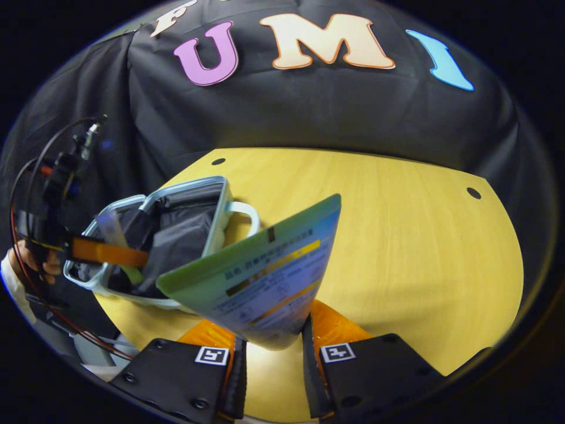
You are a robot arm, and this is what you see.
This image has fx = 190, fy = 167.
Q1. the depth at the open suitcase at (217, 236)?
(A) 11.6 in
(B) 7.3 in
(C) 4.6 in
A1. A

Q2. Report the depth value at the desk at (414, 247).
(A) 17.8 in
(B) 10.6 in
A2. B

Q3. distance from camera to the surface at (192, 241)?
(A) 13.1 in
(B) 4.9 in
(C) 8.0 in
(D) 3.0 in
A3. A

Q4. Depth to the surface at (204, 95), please.
(A) 22.7 in
(B) 39.2 in
A4. A

